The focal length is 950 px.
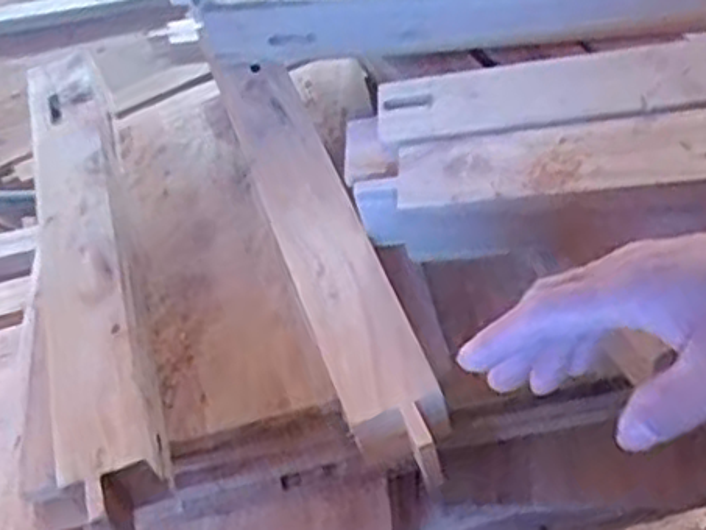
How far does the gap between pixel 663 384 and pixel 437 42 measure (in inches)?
16.44

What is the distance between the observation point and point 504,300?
65.0 cm

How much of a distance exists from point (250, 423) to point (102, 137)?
27.1cm

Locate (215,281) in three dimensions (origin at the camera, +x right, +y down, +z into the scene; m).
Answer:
(-0.107, 0.013, 0.737)

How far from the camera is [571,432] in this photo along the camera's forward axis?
0.72 m

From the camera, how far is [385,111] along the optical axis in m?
0.65

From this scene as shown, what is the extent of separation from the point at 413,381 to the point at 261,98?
0.951ft

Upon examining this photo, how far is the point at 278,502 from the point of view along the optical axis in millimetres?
688

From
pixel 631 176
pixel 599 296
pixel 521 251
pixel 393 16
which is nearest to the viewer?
pixel 599 296

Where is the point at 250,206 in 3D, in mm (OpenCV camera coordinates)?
(-84, -48, 773)

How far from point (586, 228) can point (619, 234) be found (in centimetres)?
2.1

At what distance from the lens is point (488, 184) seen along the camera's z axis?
604 mm

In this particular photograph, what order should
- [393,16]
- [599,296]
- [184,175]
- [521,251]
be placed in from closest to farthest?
[599,296]
[521,251]
[393,16]
[184,175]

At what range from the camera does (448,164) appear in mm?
620

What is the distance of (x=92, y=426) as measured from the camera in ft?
1.94

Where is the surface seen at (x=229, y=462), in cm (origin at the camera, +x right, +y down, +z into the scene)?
(-8.9, 14.2, 68.4)

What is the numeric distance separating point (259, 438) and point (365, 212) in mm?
180

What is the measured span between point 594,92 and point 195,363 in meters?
0.34

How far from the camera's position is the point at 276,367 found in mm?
681

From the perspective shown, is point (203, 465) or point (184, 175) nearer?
point (203, 465)

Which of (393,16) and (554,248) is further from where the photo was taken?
(393,16)

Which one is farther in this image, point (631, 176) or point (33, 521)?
point (33, 521)

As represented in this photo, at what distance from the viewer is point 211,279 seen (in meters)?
0.74
